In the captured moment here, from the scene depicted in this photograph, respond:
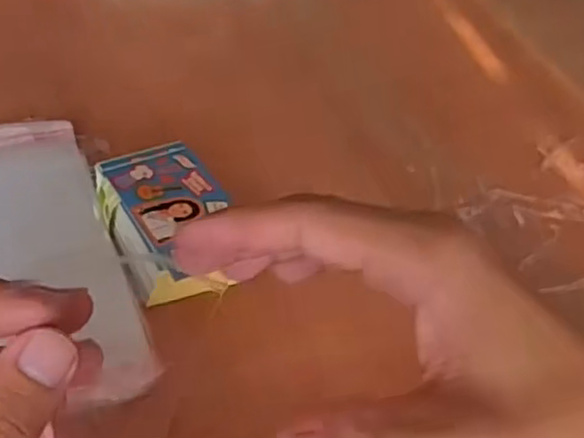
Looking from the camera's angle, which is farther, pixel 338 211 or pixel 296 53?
pixel 296 53

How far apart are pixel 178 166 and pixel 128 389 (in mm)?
150

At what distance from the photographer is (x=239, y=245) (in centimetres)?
22.2

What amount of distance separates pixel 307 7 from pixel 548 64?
0.777 feet

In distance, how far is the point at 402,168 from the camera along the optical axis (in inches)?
21.58

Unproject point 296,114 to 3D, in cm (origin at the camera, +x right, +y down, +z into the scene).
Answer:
(0.1, -8.5, 57.2)

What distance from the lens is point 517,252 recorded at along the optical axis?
501mm

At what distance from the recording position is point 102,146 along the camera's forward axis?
49.6 cm

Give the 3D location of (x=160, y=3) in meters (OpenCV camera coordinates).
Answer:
(-0.128, -0.208, 0.655)

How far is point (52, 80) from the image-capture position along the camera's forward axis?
1.779ft

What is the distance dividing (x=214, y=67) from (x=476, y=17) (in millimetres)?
333

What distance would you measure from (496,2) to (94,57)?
466 millimetres

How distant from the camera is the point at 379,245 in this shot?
0.21m

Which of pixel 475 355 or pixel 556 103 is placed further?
pixel 556 103

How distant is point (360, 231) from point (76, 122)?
35.6cm

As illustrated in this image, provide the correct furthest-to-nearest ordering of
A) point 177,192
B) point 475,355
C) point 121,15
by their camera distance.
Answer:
point 121,15, point 177,192, point 475,355

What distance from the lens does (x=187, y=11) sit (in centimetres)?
65.3

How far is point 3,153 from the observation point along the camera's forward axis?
451mm

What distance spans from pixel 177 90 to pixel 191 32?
9.8cm

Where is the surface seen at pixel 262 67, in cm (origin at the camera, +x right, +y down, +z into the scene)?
(-2.8, -13.3, 61.0)

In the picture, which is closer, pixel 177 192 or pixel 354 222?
pixel 354 222

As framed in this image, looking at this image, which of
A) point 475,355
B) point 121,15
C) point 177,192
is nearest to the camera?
point 475,355

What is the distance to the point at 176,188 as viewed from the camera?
1.363 ft
